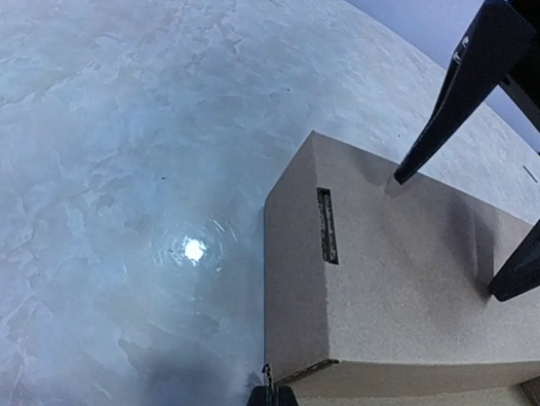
[request] At what distance from the camera does the spot at pixel (32,291) appear?
Options: 229 millimeters | 114 millimeters | 161 millimeters
[reply] 114 millimeters
[request] Looking at this photo, what's the depth of the spot at pixel (411,84)?
Options: 371 millimeters | 219 millimeters | 1063 millimeters | 628 millimeters
[reply] 371 millimeters
[request] distance from camera to the spot at pixel (183,234)?
Options: 155 millimeters | 309 millimeters | 618 millimeters
[reply] 155 millimeters
[request] please estimate depth for the spot at pixel (206,34)
Options: 264 millimeters | 487 millimeters
[reply] 264 millimeters
[request] distance camera the spot at pixel (181,287)
Options: 487 millimeters | 322 millimeters | 212 millimeters | 140 millimeters
[reply] 140 millimeters
[request] Which has the lower depth value, the spot at pixel (161,252) or the spot at pixel (444,302)?
Options: the spot at pixel (444,302) | the spot at pixel (161,252)
[reply] the spot at pixel (444,302)
[request] Give an estimate of the distance between the spot at pixel (181,287) and the spot at pixel (32,291).
Options: 30 millimeters | 60 millimeters
[reply] 60 millimeters
[request] Distance of the spot at pixel (183,234) relative to the spot at pixel (411,84)?
Options: 326 millimeters | 225 millimeters
[reply] 326 millimeters
